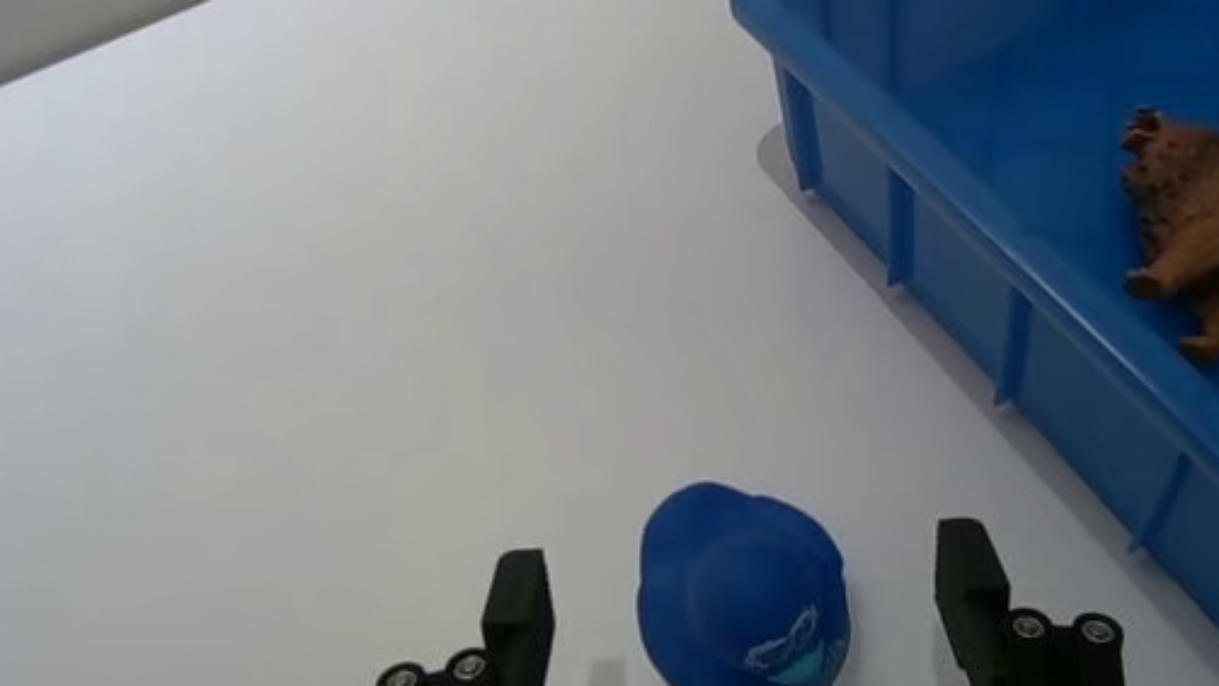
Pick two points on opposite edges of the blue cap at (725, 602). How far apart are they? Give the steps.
True size ≈ 4.4 cm
Edges: (638, 602), (844, 602)
Size in the image = 844 - 638 = 206 px
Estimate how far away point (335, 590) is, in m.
0.24
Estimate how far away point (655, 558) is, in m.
0.21
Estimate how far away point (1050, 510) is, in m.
0.23
